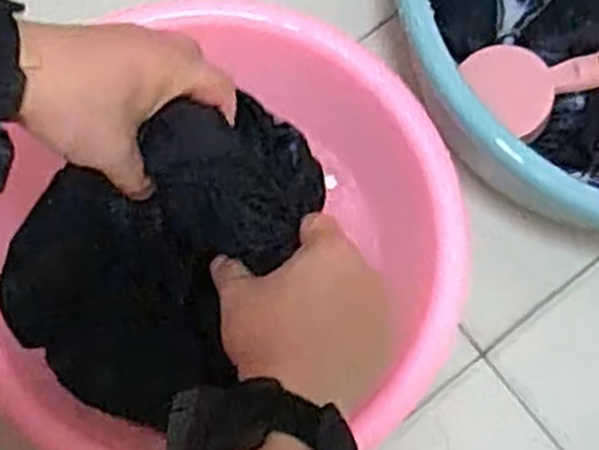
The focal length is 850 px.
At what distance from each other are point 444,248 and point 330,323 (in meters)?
0.260

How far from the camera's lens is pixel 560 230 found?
0.791 metres

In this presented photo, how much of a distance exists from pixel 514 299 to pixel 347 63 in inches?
10.63

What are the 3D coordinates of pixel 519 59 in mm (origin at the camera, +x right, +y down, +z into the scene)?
(192, -146, 770)

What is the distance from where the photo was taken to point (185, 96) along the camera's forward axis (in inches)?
17.88

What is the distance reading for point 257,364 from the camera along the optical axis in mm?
380

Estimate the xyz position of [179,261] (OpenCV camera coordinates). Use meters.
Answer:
(-0.074, 0.023, 0.519)

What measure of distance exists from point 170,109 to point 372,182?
10.27 inches

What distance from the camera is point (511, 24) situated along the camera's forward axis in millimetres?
815

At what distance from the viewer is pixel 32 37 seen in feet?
1.258

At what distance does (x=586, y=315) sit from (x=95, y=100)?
530 mm

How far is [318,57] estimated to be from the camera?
2.174 ft

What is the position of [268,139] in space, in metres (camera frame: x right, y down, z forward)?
(-0.019, -0.049, 0.493)

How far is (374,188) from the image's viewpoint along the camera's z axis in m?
0.676

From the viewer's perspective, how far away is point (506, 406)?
745mm

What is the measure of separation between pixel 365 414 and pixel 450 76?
270 mm

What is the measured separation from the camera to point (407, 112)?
660 millimetres
